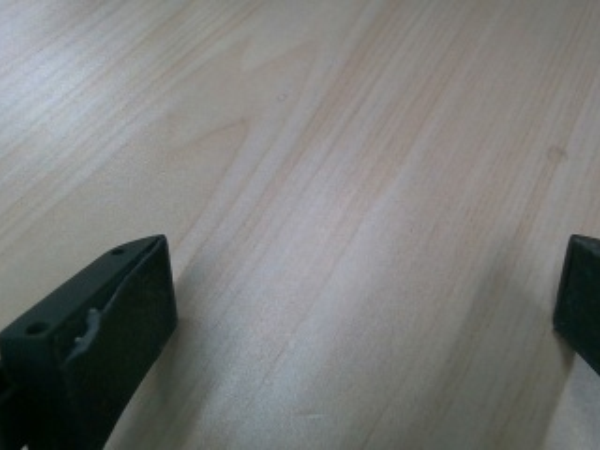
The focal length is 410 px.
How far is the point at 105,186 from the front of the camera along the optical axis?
0.398 feet

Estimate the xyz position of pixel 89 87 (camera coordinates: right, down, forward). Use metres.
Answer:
(-0.071, -0.046, 0.140)

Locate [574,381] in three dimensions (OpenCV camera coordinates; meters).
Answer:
(0.064, 0.036, 0.090)

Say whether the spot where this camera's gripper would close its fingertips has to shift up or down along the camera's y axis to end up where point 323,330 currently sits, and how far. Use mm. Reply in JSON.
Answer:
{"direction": "down", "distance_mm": 18}

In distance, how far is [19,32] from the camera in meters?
0.155

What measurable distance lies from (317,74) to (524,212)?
0.079 meters

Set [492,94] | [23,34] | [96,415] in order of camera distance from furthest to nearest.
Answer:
[23,34] → [492,94] → [96,415]

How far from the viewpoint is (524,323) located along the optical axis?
0.317ft

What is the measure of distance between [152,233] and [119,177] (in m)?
0.023

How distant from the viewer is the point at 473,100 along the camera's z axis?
0.130 metres

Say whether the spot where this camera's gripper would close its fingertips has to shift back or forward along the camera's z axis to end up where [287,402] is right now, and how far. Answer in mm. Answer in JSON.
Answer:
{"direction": "back", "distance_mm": 21}

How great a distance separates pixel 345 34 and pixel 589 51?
0.087 m

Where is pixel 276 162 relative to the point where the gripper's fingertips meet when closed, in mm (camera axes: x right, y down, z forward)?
(-23, -26, 10)

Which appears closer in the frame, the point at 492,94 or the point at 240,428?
the point at 240,428

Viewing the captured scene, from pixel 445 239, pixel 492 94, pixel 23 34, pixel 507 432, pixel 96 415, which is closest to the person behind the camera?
pixel 96 415

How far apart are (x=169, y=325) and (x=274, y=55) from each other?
9.8 cm

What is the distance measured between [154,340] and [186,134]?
7.0 cm

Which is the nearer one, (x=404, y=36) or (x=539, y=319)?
(x=539, y=319)

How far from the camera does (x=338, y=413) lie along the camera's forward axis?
9.0cm

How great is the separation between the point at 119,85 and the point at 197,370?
0.099m

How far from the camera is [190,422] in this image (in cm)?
9.1

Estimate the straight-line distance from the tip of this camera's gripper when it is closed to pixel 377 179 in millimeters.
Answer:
23

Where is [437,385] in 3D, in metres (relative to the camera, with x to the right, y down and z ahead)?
(0.032, 0.037, 0.092)

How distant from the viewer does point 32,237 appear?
11.5cm

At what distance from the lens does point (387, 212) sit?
11.3 cm

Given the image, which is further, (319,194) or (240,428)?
(319,194)

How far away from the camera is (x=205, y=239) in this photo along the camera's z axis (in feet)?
0.367
